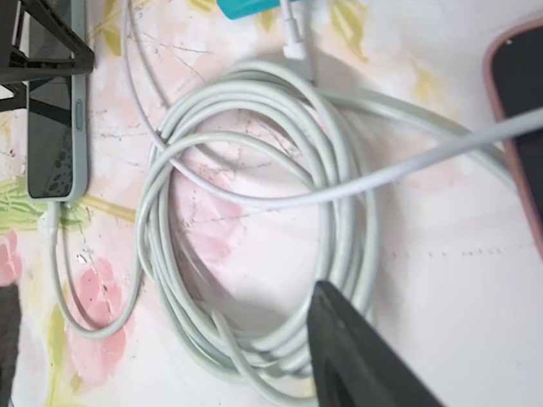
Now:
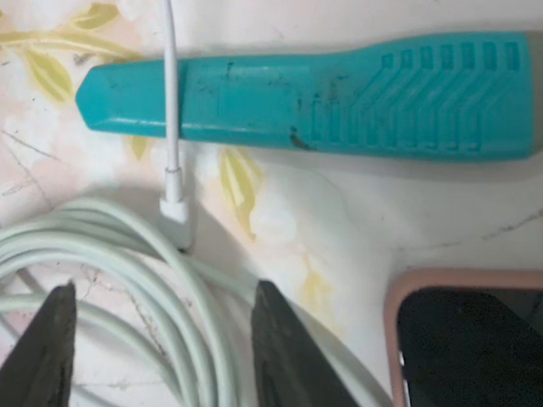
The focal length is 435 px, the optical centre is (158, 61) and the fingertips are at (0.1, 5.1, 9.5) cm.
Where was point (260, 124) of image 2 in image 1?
out of view
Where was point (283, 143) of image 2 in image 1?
out of view
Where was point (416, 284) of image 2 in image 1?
[506, 37]
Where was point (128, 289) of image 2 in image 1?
[264, 111]
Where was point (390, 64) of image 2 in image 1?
out of view
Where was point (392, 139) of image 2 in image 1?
out of view
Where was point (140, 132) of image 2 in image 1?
[265, 7]
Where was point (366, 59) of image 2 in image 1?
out of view
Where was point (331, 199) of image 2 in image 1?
[429, 7]
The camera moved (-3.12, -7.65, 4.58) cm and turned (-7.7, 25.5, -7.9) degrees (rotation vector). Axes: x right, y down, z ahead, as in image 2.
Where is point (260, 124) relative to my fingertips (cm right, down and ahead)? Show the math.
Same point in image 1: out of view, so can't triangulate
Estimated depth: about 13.9 cm
Right of the camera = (x - centre x) * depth / focal length = (260 - 158) * 13.9 / 435 = 3.3 cm
Down from the camera = (y - centre y) * depth / focal length = (124 - 61) * 13.9 / 435 = 2.0 cm
Offset = (right, down, depth) - fingertips = (3.3, 2.0, 13.9) - (0.1, 5.1, 9.5) = (3.2, -3.1, 4.4) cm
Between the fingers? no
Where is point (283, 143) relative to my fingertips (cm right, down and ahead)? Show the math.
Same point in image 1: out of view, so can't triangulate
Estimated depth: about 13.9 cm
Right of the camera: about 4.0 cm
Down from the camera: about 2.4 cm
Offset = (right, down, depth) - fingertips = (4.0, 2.4, 13.9) - (0.1, 5.1, 9.5) = (3.9, -2.7, 4.4) cm
Between the fingers? no
